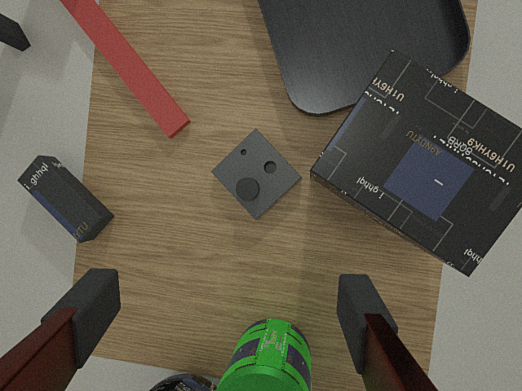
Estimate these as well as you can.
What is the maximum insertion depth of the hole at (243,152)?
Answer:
8 mm
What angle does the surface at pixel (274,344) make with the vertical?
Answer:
0 degrees
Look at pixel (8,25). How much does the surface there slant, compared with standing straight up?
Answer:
0 degrees
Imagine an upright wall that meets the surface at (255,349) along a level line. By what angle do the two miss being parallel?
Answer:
0 degrees
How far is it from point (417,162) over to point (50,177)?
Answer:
351 mm
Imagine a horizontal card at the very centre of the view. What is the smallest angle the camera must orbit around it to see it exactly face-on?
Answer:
7 degrees
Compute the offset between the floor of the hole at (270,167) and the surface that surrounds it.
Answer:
13 mm
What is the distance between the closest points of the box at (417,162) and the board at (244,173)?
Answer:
8 mm
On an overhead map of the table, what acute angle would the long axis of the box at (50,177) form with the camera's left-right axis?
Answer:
43 degrees
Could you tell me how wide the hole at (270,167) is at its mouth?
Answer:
12 mm
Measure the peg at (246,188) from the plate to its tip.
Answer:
11 mm
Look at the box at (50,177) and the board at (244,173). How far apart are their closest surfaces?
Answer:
116 mm
